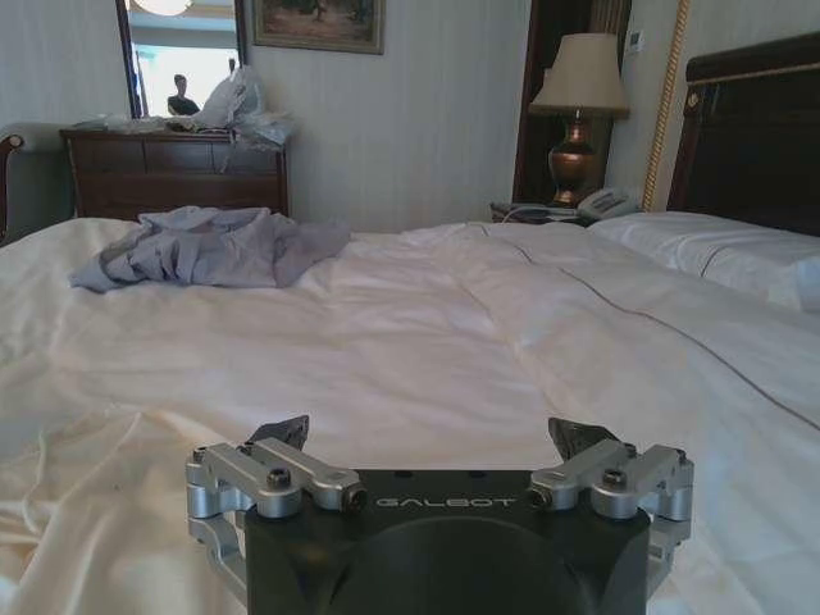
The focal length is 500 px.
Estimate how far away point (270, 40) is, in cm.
306.2
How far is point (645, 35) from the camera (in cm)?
210.9
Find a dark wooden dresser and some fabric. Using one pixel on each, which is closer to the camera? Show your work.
Dark wooden dresser: at (130, 176), depth ~ 275.5 cm
Fabric: at (240, 249), depth ~ 104.3 cm
Depths: 104.3 < 275.5
Answer: fabric
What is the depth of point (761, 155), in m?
1.514
